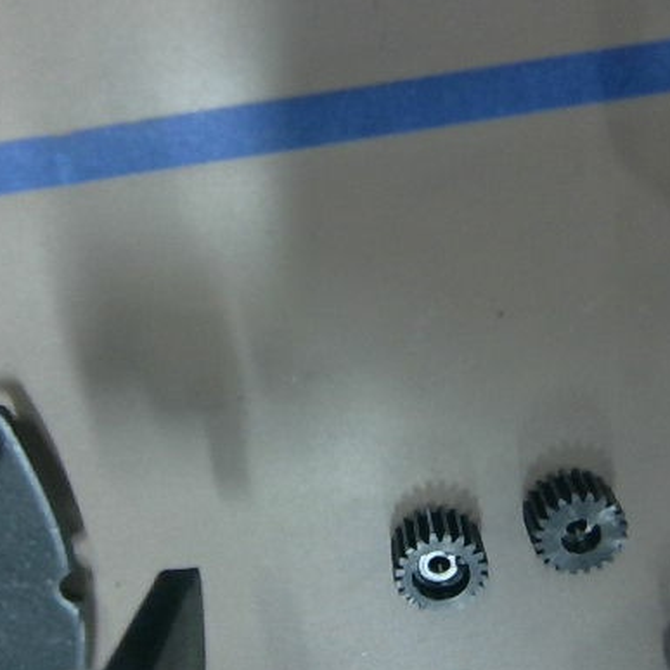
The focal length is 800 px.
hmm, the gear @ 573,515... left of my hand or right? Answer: right
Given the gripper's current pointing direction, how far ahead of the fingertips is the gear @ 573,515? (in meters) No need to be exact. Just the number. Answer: 0.02
